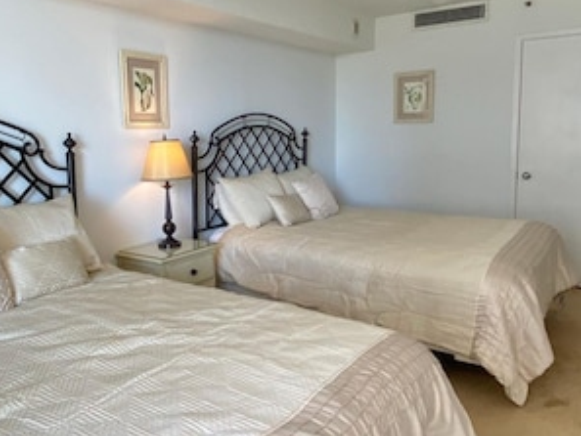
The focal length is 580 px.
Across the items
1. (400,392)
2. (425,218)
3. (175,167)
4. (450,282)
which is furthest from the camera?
(425,218)

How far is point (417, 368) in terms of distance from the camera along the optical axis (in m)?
1.76

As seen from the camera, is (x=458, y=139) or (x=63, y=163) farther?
(x=458, y=139)

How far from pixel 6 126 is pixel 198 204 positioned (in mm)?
1484

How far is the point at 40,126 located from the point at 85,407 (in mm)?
2004

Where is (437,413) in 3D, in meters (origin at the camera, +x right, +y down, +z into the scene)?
(0.45, 0.60, 1.75)

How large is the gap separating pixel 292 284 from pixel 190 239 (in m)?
0.91

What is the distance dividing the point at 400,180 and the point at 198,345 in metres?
3.96

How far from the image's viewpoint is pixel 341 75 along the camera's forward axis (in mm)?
5676

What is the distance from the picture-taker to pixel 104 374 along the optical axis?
63.8 inches

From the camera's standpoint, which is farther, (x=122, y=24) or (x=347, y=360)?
(x=122, y=24)

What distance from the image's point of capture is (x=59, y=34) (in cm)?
307

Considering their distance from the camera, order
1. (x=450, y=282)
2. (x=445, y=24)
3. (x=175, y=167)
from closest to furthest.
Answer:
(x=450, y=282) → (x=175, y=167) → (x=445, y=24)

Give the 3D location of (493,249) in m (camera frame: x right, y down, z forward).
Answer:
(1.11, 0.18, 3.19)

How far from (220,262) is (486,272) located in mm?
1692

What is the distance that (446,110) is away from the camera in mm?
5175

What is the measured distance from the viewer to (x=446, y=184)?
5261 millimetres

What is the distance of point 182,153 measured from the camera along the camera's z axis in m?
3.47

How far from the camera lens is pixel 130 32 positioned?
11.4 ft

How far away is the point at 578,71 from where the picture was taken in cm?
458

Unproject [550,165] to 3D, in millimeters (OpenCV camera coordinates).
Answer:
(2103, -415, 4778)

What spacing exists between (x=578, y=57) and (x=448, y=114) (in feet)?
3.49

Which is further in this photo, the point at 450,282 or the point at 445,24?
the point at 445,24
